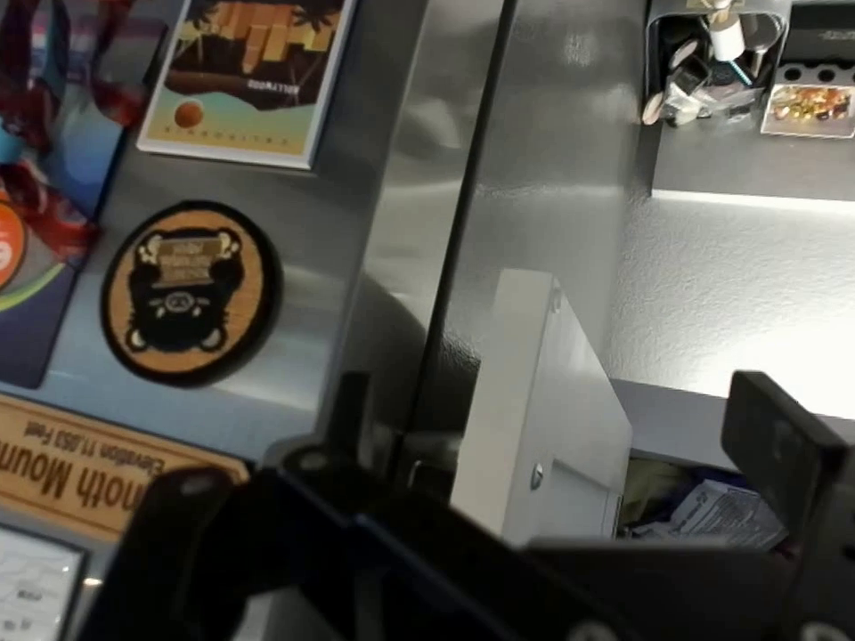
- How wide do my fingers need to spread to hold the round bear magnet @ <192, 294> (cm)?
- around 5.9 cm
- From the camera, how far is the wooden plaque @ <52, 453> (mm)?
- around 200 mm
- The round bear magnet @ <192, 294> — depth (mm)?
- around 204 mm
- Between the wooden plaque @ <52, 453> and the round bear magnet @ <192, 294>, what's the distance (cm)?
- around 6.4 cm
